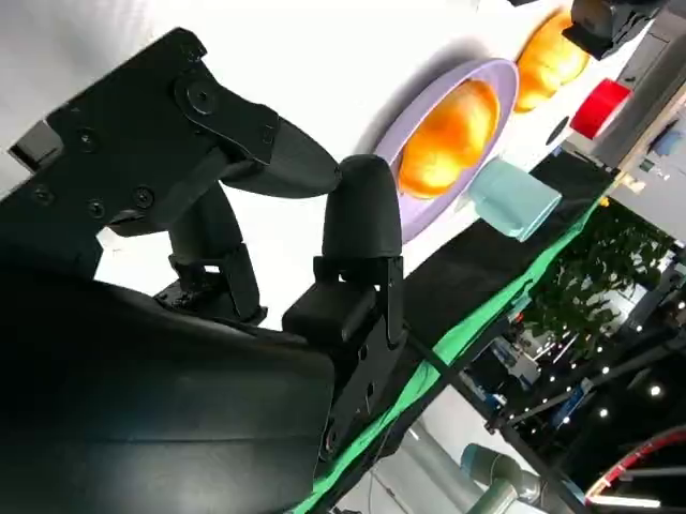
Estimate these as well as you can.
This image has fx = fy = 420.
<question>Taking depth into account, what's the distance between pixel (272, 105) and pixel (476, 139)? Report lengths in feet.</question>
<answer>~0.5 ft</answer>
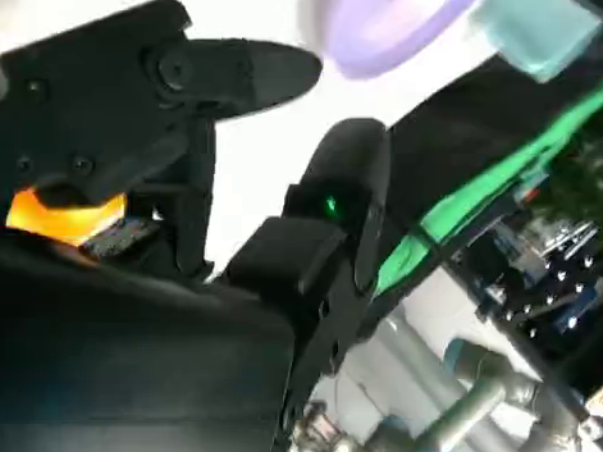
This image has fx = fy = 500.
<question>Taking depth into account, what's the distance between pixel (430, 380) and pixel (241, 206)? Report lengths in feet.</question>
<answer>~4.5 ft</answer>
